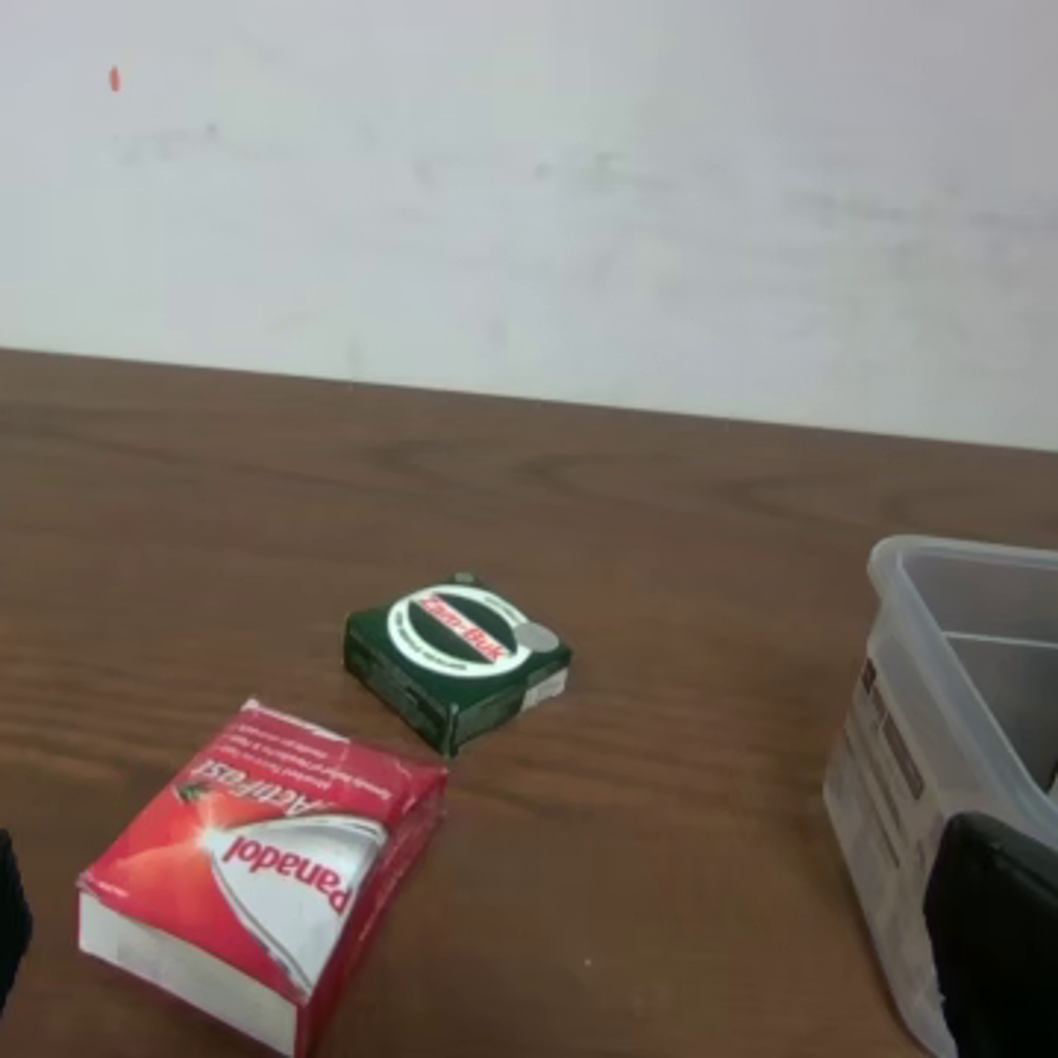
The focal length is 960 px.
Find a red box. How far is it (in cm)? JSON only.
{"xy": [242, 886], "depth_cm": 24.6}
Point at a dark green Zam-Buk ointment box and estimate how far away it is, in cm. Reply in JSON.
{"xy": [456, 659], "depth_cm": 34.7}
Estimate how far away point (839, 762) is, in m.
0.324
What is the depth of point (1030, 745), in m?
0.342
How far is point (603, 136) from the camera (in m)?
0.538
